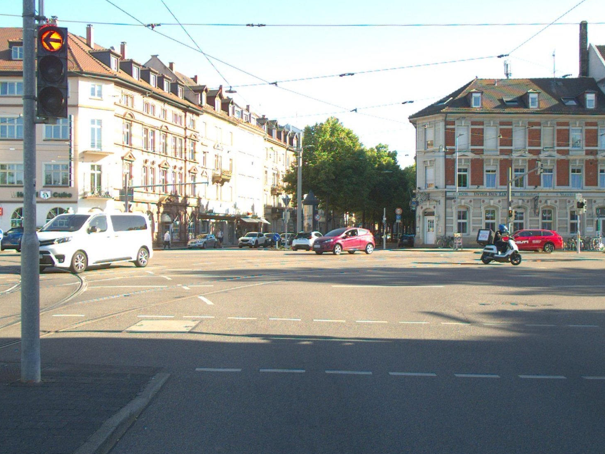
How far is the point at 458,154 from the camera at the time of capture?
5753 cm

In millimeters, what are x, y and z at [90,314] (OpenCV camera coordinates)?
(-3460, 1351, 10858)

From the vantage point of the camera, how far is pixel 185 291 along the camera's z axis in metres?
14.8

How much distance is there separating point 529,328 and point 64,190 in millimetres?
52965

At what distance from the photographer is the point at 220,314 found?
1108cm

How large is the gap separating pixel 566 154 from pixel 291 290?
161ft

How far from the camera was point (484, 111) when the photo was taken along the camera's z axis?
57312 mm

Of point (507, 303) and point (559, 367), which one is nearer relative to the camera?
point (559, 367)

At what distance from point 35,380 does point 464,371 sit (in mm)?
4348

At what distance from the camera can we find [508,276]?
20.4 meters

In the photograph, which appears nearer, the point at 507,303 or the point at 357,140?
the point at 507,303

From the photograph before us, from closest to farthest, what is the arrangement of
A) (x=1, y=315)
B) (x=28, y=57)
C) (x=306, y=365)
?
(x=28, y=57) < (x=306, y=365) < (x=1, y=315)

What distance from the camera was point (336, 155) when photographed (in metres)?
71.9

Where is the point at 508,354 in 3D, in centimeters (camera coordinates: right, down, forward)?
(253, 149, 817)

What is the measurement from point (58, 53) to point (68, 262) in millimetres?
15674

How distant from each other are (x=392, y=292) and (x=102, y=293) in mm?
6441

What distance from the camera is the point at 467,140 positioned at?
58.0 meters

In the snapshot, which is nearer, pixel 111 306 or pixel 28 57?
pixel 28 57

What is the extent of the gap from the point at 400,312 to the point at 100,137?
51.3 meters

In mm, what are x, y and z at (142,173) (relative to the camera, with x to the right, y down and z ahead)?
(-15427, -4930, 64317)

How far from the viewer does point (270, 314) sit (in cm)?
1120

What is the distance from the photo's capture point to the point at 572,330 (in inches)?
399

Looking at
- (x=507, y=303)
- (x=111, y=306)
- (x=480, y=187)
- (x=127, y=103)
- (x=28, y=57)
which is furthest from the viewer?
(x=127, y=103)
